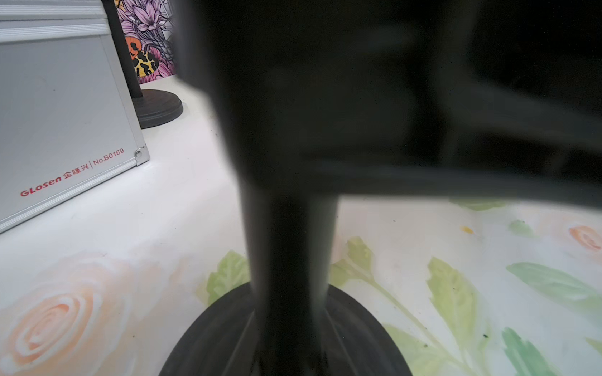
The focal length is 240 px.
From where the picture was taken, the surface at [170, 78] is about 49.3 cm away.
The distance from the surface at [416, 244] to the surface at [80, 37] is 28.6 cm.
The camera is separated from the surface at [41, 236] by 16.6 cm.
Of the two, the surface at [80, 37] and the surface at [8, 275], the one nearest the camera is the surface at [8, 275].
The distance separating the surface at [27, 226] and the surface at [41, 236] is roughly 1.9 cm.
Along the camera's viewing axis, the surface at [416, 244] is 18.5 cm out.
The range from the camera to the surface at [510, 287] is 16.4 cm.
